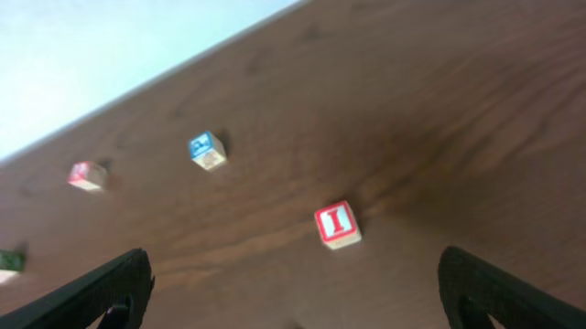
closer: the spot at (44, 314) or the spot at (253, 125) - The spot at (44, 314)
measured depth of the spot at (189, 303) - 11.7 inches
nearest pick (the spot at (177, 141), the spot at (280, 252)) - The spot at (280, 252)
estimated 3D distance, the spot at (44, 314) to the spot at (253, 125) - 12.8 inches
